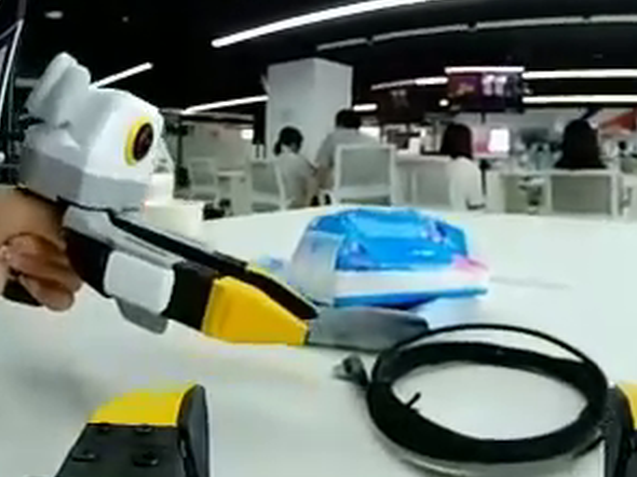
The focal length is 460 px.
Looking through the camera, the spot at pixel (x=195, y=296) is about 20 centimetres away.
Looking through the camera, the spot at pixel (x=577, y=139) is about 229 centimetres away.
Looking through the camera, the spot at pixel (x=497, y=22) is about 473 centimetres away.
